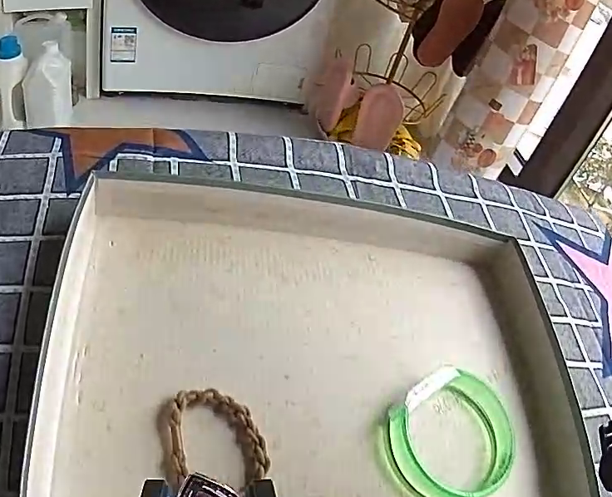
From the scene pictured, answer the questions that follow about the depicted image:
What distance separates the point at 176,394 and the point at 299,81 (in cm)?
132.6

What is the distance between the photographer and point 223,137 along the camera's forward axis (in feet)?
1.24

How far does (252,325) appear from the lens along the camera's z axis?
0.901ft

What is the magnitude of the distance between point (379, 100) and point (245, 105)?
42.2cm

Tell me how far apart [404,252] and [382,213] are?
39mm

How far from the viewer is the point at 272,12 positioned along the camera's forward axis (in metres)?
1.23

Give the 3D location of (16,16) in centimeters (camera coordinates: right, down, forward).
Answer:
(-71.4, -66.9, 111.7)

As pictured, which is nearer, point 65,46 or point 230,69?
point 65,46

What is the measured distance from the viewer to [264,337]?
27.2 cm

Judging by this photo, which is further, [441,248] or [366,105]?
[366,105]

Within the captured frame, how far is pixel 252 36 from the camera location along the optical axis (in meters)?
1.28

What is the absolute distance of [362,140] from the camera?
4.431ft

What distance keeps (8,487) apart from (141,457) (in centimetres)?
6.4

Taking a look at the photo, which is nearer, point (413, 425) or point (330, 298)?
point (413, 425)

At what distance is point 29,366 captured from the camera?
0.734 feet

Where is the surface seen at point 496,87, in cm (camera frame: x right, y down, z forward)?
(40.5, -35.0, 99.6)

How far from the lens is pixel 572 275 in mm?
415
